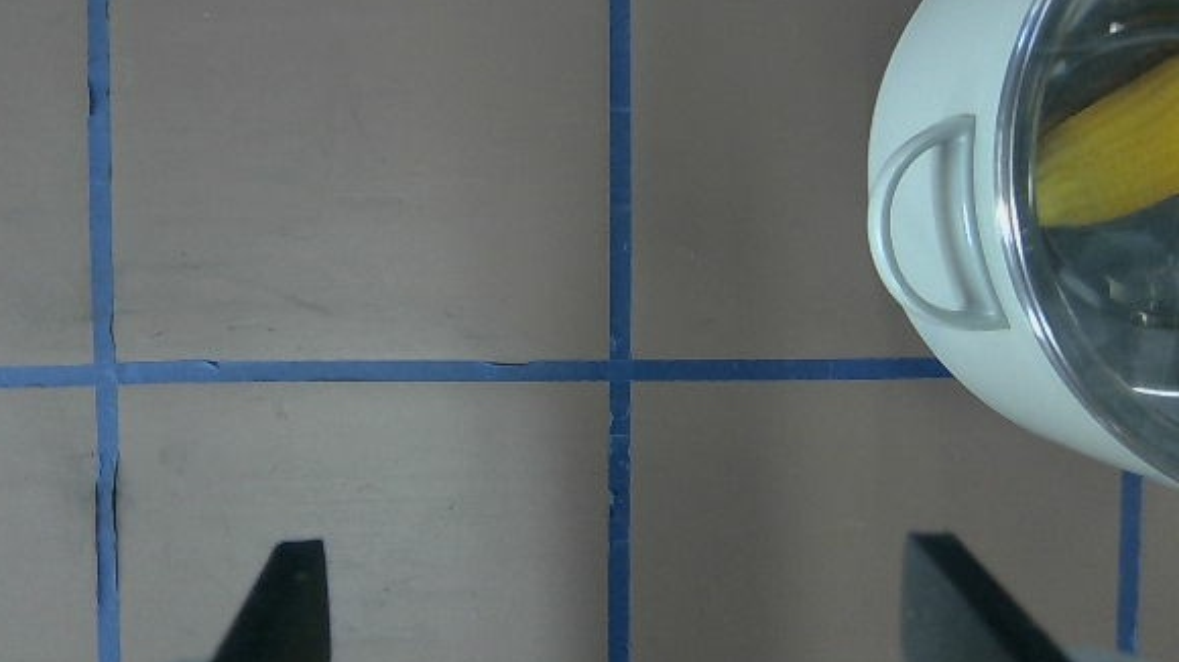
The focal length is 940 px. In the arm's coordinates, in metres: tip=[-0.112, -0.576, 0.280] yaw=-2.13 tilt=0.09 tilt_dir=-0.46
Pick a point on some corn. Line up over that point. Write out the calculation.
Corn: pixel (1108, 161)
Spot straight below the gripper: (567, 334)
Offset right in the picture ≈ 0.199 m
Offset up in the picture ≈ 0.074 m
Picture right, in the arm's axes = (cos(yaw), sin(yaw)) = (cos(-2.13), sin(-2.13)) = (-0.531, -0.848)
Picture up, in the arm's axes = (-sin(yaw), cos(yaw)) = (0.848, -0.531)
Move = offset right × picture right + offset up × picture up = 0.199 × (-0.531, -0.848) + 0.074 × (0.848, -0.531) = (-0.043, -0.208) m
Goal = tip + move = (-0.112, -0.576) + (-0.043, -0.208) = (-0.155, -0.784) m
Length of the move = √((-0.043)² + (-0.208)²) = 0.212 m
Lined up before the move (within 0.02 m)? 0.212 ≥ 0.02, so no
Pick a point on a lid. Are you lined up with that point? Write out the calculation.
Lid: pixel (1090, 90)
Spot straight below the gripper: (567, 334)
Offset right in the picture ≈ 0.211 m
Offset up in the picture ≈ 0.104 m
Picture right, in the arm's axes = (cos(yaw), sin(yaw)) = (cos(-2.13), sin(-2.13)) = (-0.531, -0.848)
Picture up, in the arm's axes = (-sin(yaw), cos(yaw)) = (0.848, -0.531)
Move = offset right × picture right + offset up × picture up = 0.211 × (-0.531, -0.848) + 0.104 × (0.848, -0.531) = (-0.024, -0.234) m
Goal = tip + move = (-0.112, -0.576) + (-0.024, -0.234) = (-0.136, -0.810) m
Length of the move = √((-0.024)² + (-0.234)²) = 0.235 m
Lined up (within 0.02 m)? 0.235 ≥ 0.02, so no
